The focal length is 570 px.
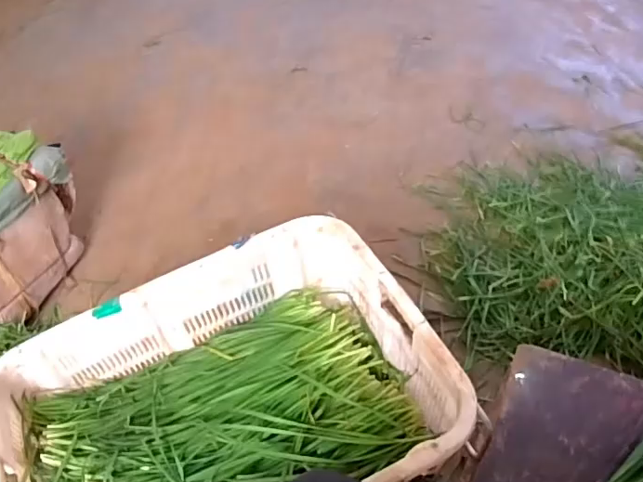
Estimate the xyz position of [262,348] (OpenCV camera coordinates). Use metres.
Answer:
(-0.100, 0.181, 0.954)

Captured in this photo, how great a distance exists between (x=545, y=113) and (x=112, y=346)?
4.786ft

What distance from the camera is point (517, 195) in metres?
1.42

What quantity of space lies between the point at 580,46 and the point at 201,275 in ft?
6.06

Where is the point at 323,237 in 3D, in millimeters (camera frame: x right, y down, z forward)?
(4, -5, 958)

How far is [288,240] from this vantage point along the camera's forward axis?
0.95 meters

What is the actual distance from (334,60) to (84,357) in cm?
146.7

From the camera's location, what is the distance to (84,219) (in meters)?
1.60

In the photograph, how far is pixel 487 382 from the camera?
109.1cm

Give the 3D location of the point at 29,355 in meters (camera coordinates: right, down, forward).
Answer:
(-0.491, 0.177, 0.851)

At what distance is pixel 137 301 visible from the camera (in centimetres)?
89.5

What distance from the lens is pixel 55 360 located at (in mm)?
872

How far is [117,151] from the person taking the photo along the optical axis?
6.006ft

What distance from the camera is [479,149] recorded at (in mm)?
1595

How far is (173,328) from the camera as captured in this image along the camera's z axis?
3.134ft
